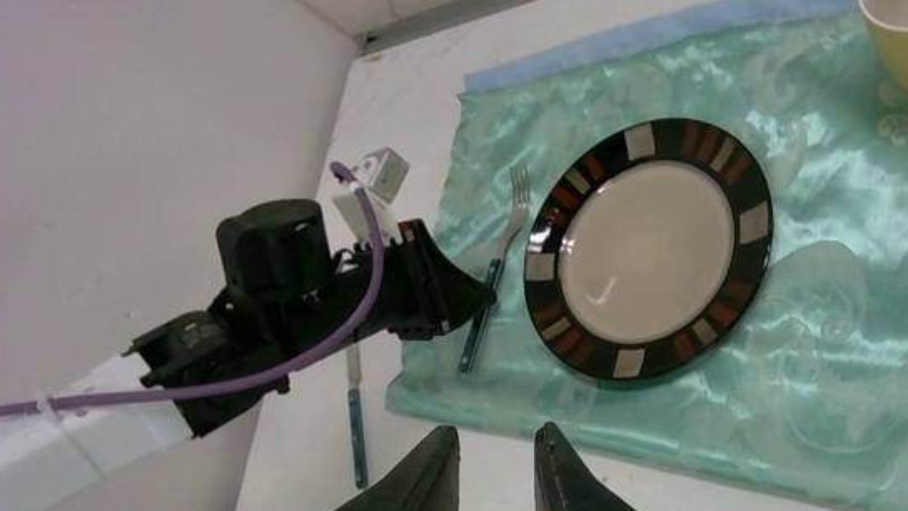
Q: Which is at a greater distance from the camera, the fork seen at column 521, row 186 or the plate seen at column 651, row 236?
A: The fork.
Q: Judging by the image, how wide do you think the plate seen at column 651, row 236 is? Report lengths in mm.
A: 220 mm.
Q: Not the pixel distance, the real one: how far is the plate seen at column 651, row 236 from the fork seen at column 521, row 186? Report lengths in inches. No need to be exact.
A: 7 in.
